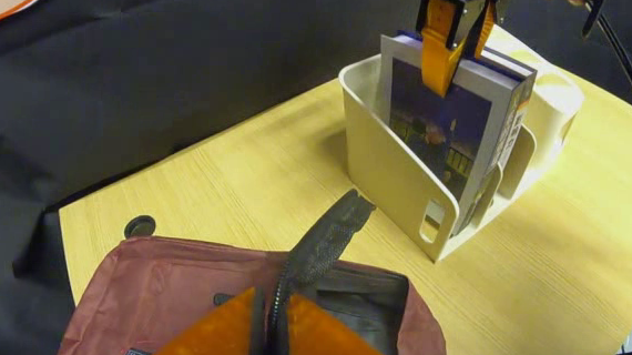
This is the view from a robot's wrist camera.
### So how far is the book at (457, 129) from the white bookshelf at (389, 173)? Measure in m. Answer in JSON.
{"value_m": 0.127}

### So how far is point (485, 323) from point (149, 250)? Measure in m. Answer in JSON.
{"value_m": 0.413}

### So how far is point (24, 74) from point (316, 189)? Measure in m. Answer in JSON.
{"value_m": 0.460}

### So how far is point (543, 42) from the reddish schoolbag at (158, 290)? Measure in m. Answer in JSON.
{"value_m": 1.556}

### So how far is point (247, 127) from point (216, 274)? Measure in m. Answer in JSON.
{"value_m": 0.386}

